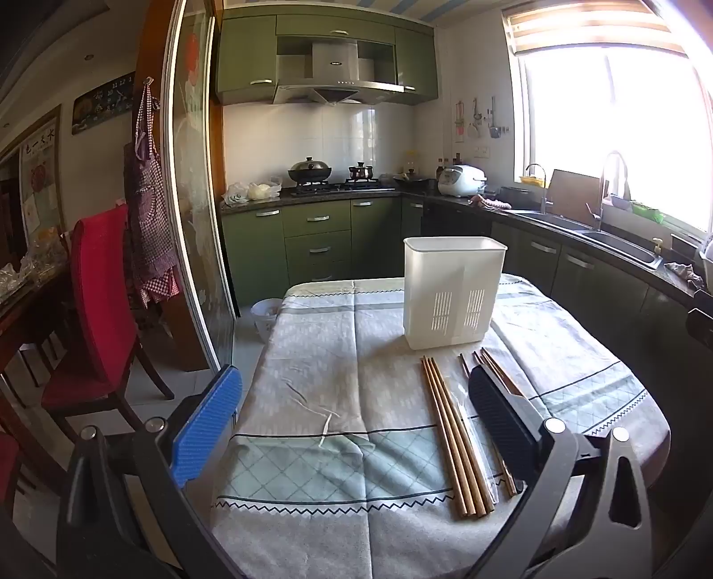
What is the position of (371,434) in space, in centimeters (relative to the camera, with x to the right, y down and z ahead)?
(1.9, 15.4, 26.8)

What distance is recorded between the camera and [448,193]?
161.1 cm

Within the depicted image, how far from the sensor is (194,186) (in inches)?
40.40

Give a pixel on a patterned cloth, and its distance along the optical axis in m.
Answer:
(339,356), 0.394 m

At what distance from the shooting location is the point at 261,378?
35.0 centimetres

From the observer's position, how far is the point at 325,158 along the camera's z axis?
6.931ft

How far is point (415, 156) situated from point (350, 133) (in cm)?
65.5

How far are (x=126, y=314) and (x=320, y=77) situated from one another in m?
1.95

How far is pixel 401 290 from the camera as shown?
584 millimetres

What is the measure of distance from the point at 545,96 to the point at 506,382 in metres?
1.91

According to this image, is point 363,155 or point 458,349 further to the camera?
point 363,155

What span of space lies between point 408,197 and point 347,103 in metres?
1.07

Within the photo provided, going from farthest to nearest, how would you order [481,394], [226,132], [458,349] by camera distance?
1. [226,132]
2. [458,349]
3. [481,394]

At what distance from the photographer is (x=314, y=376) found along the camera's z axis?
14.11 inches

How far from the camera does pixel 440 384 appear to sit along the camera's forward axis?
1.075 ft

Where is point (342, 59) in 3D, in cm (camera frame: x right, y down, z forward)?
(-9.3, -176.7, 153.0)

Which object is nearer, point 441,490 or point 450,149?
point 441,490

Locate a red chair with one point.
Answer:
(103, 312)

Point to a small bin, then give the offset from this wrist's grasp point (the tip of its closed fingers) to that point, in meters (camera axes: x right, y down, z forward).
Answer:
(266, 314), offset (-0.541, 0.108, 1.503)

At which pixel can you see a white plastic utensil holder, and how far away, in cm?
(452, 296), 36.1 cm

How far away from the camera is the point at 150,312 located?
157.3 cm
